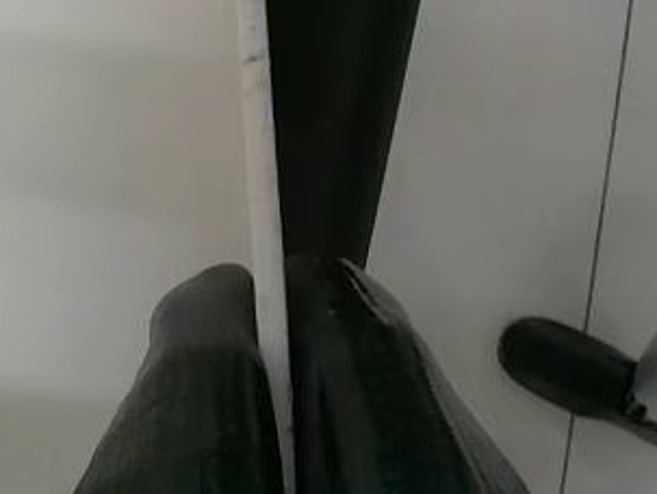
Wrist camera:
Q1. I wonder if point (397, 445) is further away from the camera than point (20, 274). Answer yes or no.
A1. No

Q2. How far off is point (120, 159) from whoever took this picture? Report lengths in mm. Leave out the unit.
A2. 145

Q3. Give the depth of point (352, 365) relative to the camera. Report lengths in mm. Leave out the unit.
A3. 72

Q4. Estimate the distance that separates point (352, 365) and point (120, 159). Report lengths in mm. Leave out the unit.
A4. 84

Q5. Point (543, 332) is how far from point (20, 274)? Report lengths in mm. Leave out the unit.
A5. 678

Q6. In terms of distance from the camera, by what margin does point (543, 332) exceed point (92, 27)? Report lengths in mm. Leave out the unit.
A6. 627

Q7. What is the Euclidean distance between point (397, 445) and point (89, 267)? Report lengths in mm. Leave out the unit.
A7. 84

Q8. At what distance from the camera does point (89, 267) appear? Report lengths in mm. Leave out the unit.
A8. 138

